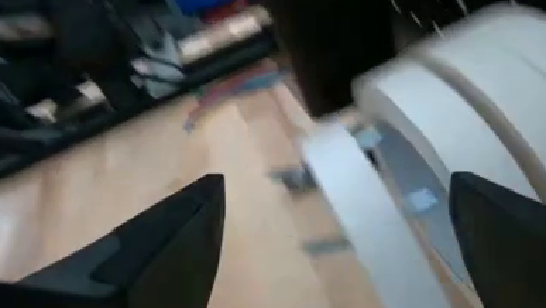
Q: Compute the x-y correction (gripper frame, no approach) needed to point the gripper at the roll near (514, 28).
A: 0.068 meters to the right, 0.026 meters up.
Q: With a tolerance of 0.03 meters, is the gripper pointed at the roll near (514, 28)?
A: No.
